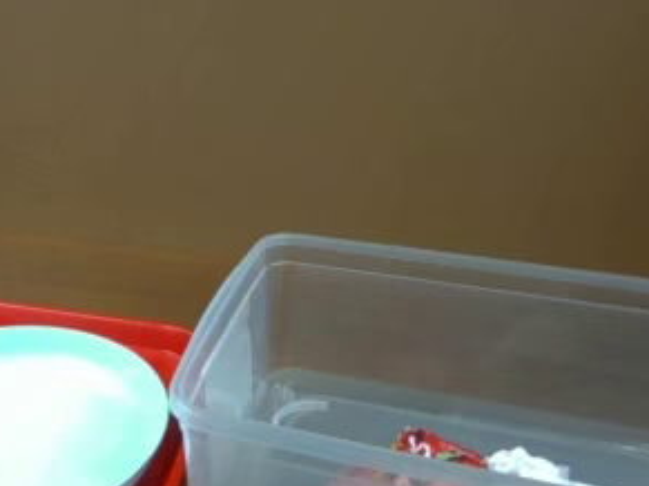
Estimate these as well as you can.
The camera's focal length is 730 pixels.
From the camera, how far is the point at (362, 266)?
16 inches
Guess how far the point at (47, 83) is from the lens.
23 inches
Report the point-to-point distance between the point at (427, 362) and the point at (480, 221).
8 inches
